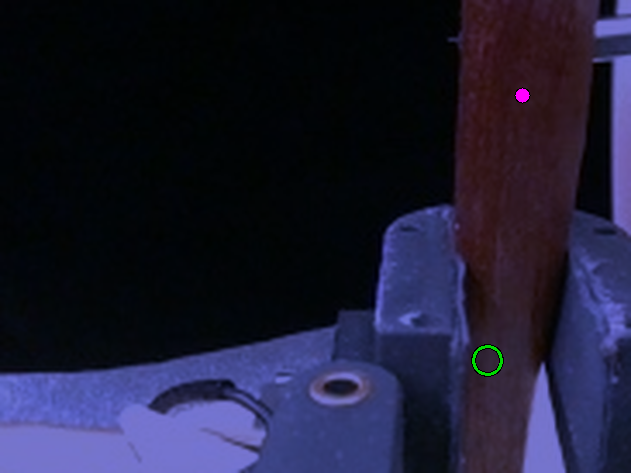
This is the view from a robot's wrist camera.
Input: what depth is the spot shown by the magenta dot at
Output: around 3.0 inches
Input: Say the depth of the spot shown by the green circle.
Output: around 3.5 inches
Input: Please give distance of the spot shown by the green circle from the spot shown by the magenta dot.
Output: around 1.3 inches
